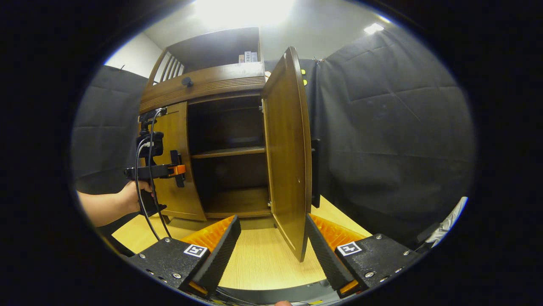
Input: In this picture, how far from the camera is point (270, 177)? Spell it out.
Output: four hundred sixteen millimetres
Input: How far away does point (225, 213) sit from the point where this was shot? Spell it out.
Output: four hundred forty-five millimetres
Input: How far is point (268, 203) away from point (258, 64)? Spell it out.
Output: five hundred fifty-seven millimetres
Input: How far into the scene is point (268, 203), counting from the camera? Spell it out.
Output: four hundred sixty-three millimetres
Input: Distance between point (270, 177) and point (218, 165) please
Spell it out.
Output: three hundred eighty-four millimetres
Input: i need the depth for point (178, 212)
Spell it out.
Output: three hundred ninety-four millimetres
